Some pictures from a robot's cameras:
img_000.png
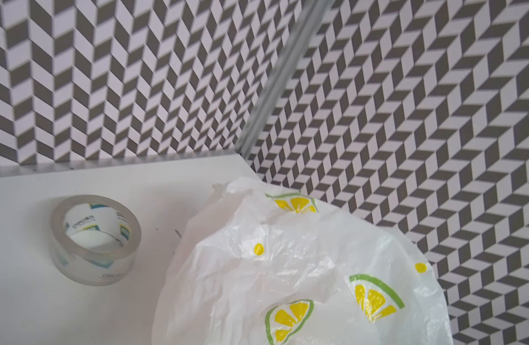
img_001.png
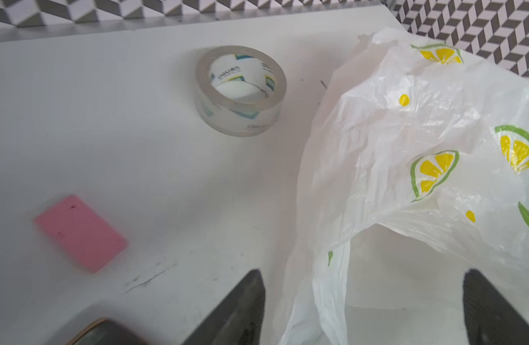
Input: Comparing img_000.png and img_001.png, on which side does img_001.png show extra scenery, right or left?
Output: left
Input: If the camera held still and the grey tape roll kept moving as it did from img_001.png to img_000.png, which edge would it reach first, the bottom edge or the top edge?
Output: the bottom edge
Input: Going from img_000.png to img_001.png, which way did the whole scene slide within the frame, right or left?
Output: right
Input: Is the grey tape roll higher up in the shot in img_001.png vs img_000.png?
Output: yes
